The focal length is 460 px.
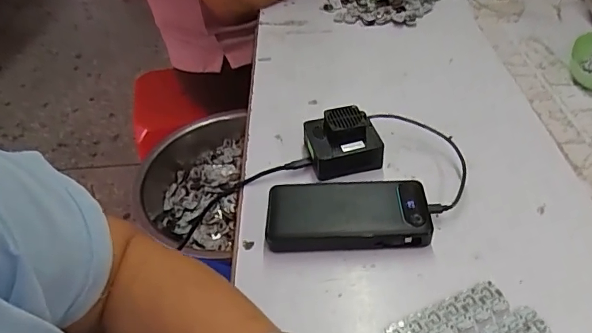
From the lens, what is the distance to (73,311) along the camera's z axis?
293 millimetres

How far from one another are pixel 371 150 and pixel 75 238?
0.30 meters

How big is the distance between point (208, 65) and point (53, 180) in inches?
27.22

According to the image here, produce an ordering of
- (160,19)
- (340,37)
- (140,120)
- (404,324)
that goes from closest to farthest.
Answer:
(404,324)
(340,37)
(160,19)
(140,120)

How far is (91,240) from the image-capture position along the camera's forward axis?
301 mm

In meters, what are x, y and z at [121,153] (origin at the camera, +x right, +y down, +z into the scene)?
(-0.632, -0.046, 1.739)

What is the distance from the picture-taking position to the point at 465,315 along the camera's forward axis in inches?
14.73

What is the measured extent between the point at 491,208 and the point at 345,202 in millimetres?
156

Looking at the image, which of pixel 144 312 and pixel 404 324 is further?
pixel 404 324

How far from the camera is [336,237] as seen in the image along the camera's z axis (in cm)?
42.3

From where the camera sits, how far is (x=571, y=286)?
39.3 cm

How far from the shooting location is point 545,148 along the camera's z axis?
528 millimetres

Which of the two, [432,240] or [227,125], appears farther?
[227,125]

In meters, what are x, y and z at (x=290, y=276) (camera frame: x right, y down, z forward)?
(-0.004, 0.101, 0.420)

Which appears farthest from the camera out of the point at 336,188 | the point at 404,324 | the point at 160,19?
the point at 160,19

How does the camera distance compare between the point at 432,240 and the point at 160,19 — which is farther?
the point at 160,19

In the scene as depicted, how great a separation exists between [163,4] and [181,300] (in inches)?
29.63

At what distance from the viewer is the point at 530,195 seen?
1.559 ft

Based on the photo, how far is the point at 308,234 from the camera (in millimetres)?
424

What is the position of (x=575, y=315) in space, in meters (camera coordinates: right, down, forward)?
(0.237, 0.126, 0.369)

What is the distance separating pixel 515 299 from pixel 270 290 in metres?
0.21

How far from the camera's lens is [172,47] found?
0.98 metres

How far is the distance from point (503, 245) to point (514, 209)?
0.175 feet
